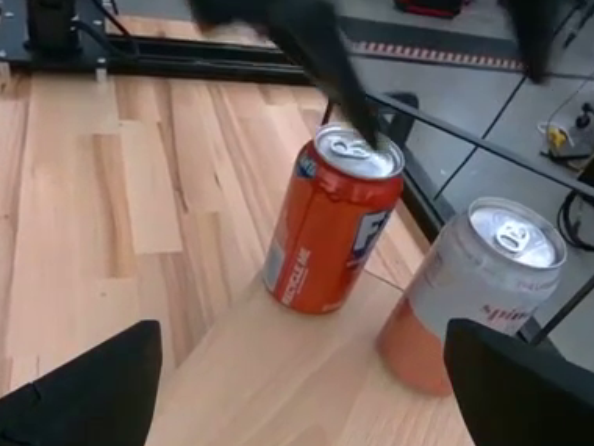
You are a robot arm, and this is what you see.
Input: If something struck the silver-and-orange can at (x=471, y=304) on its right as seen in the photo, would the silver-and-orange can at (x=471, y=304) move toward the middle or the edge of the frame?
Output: The middle
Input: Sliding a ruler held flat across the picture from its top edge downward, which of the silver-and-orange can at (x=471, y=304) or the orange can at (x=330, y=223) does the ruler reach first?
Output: The orange can
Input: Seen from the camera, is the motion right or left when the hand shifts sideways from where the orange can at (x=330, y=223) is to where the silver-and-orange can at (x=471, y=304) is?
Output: Right
